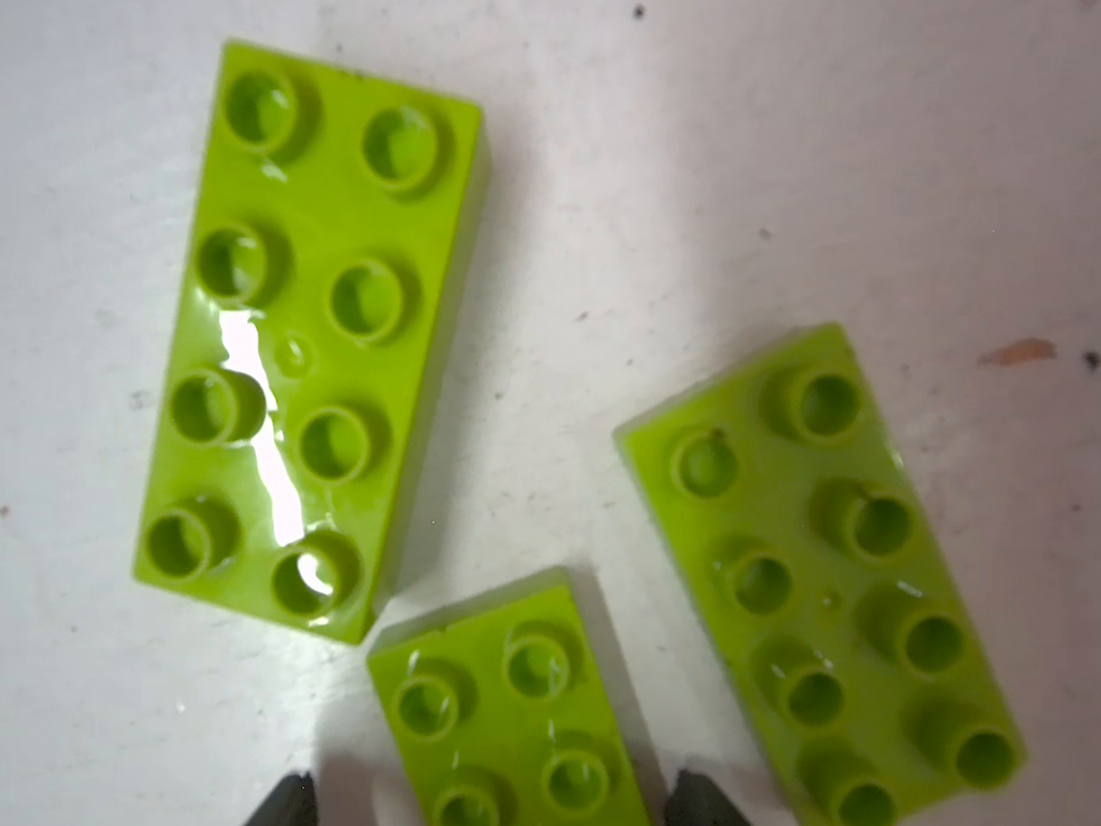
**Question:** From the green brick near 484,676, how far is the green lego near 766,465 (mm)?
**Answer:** approx. 47 millimeters

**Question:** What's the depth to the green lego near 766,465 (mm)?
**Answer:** approx. 80 millimeters

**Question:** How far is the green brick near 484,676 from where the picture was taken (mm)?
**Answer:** approx. 86 millimeters

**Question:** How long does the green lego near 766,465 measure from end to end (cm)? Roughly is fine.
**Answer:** approx. 6 centimeters

